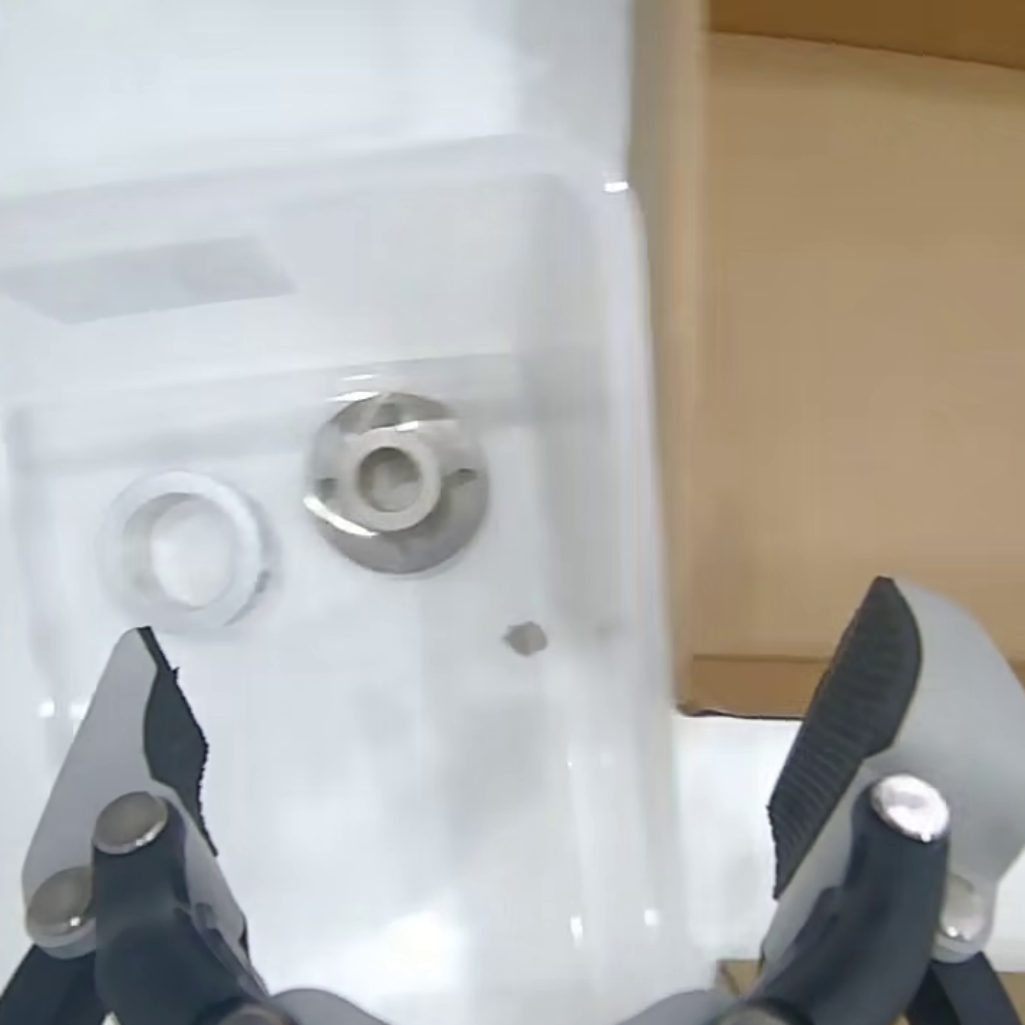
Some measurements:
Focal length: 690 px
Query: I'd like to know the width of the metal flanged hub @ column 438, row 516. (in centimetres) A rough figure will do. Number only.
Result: 6
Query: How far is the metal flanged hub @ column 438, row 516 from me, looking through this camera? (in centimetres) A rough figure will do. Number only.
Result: 23
